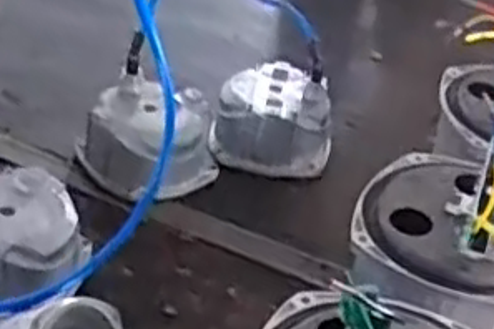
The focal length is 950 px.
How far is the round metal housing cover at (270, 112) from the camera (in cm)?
101.7
